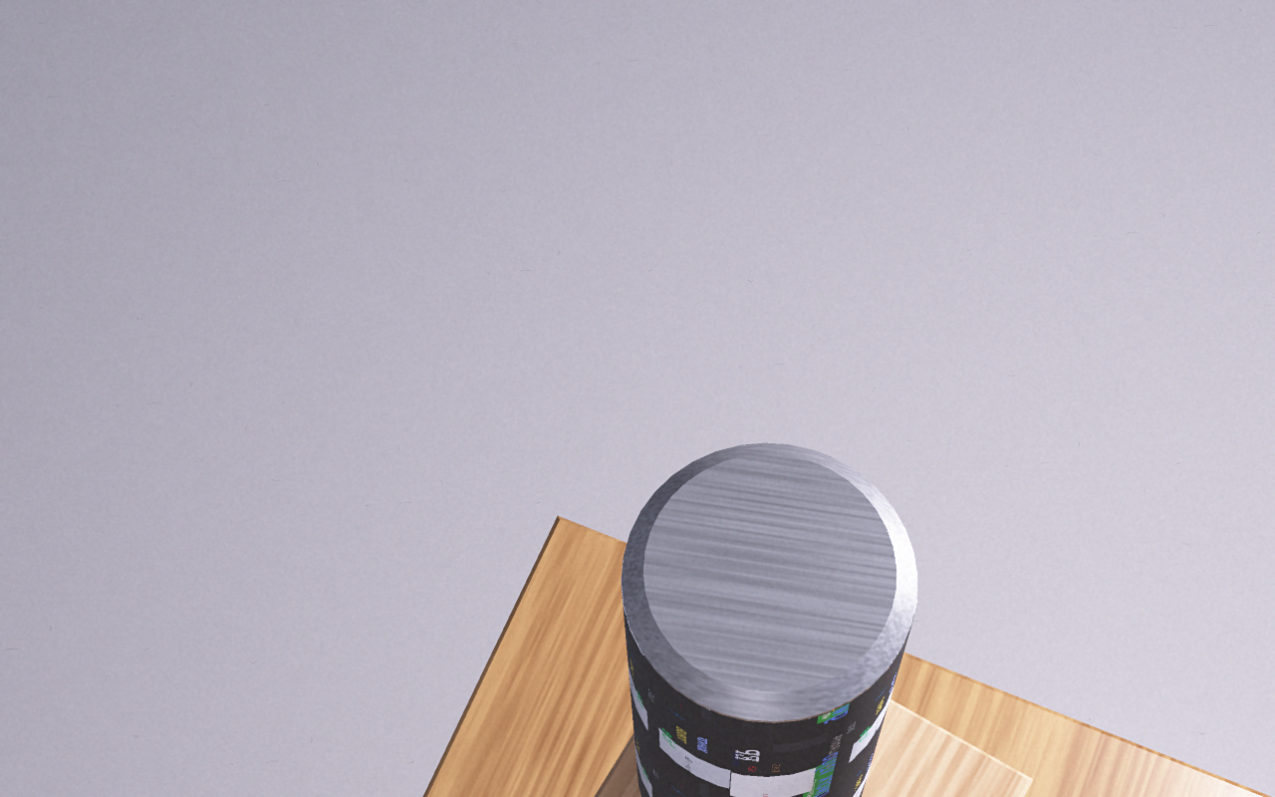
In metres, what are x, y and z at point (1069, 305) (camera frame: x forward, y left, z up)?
(1.533, -0.321, 0.069)

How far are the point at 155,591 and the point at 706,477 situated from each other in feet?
3.741

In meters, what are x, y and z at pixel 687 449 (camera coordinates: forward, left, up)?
(1.489, -0.036, -0.037)

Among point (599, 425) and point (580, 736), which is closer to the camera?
point (580, 736)

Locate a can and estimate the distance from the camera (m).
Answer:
(764, 625), 0.362 m

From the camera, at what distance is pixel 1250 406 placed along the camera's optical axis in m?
1.494

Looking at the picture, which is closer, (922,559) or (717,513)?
(717,513)

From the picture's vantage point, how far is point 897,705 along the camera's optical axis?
1.619 ft

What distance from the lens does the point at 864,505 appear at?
1.217 feet

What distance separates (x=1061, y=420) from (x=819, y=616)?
1.163 m

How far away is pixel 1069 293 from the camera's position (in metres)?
1.537

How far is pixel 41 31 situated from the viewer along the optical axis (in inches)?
65.36

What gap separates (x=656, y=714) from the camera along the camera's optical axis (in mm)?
388

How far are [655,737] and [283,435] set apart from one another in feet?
3.703

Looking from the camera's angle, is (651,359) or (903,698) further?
(651,359)

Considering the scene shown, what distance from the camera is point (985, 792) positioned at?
48.4cm

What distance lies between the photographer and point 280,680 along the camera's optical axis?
1.422m

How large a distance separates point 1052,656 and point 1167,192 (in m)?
0.387
